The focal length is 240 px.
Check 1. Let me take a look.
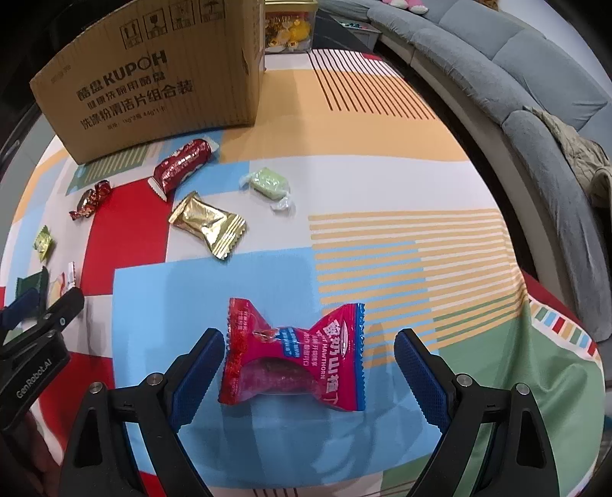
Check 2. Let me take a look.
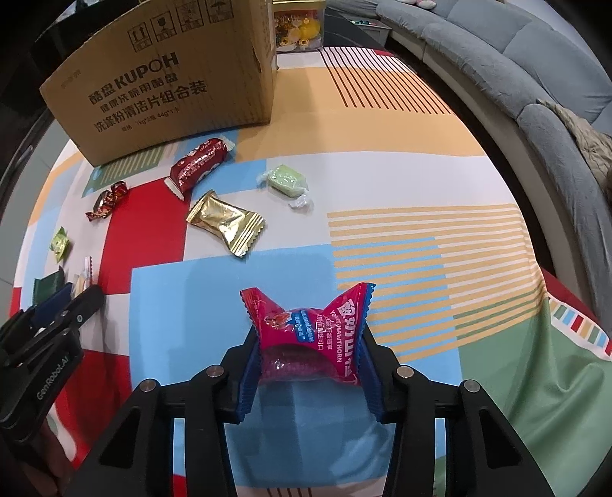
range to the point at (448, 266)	142mm
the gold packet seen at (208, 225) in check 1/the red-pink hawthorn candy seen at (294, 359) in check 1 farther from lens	the gold packet
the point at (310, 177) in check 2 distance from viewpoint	167mm
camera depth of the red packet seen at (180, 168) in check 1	150mm
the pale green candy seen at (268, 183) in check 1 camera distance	154mm
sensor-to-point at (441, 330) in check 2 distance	128mm
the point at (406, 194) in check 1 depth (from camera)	172mm
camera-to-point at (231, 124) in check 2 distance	181mm
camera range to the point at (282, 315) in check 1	134mm
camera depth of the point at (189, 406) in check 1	68mm
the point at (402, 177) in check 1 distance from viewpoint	178mm
